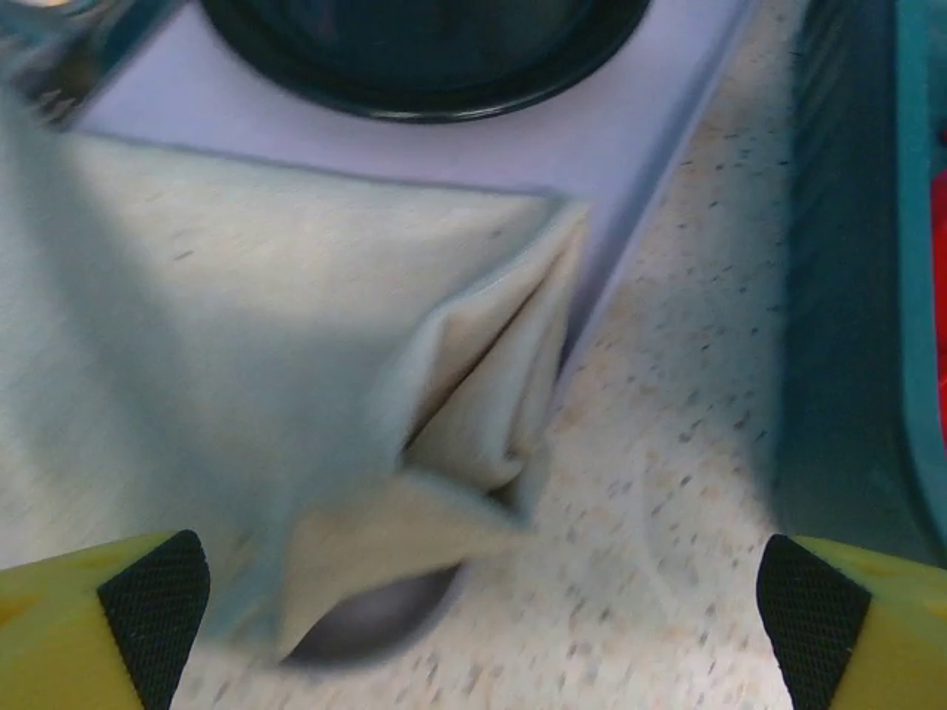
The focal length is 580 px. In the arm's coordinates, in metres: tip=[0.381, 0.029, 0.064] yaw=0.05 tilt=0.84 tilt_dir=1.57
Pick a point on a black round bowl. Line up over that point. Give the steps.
Black round bowl: pixel (392, 59)
Spot straight below the gripper: (475, 566)
Gap right in the picture ≈ -0.025 m
Gap up in the picture ≈ 0.139 m
Picture right, in the arm's axes = (cos(yaw), sin(yaw)) = (cos(0.05), sin(0.05)) = (0.999, 0.050)
Picture up, in the arm's axes = (-sin(yaw), cos(yaw)) = (-0.050, 0.999)
Move = gap right * picture right + gap up * picture up = -0.025 * (0.999, 0.050) + 0.139 * (-0.050, 0.999) = (-0.032, 0.138) m
New position = tip + move = (0.381, 0.029) + (-0.032, 0.138) = (0.349, 0.167) m
Distance to move = sqrt((-0.032)^2 + 0.138^2) = 0.142 m
Lined up already (within 0.02 m)? 0.142 >= 0.02, so no
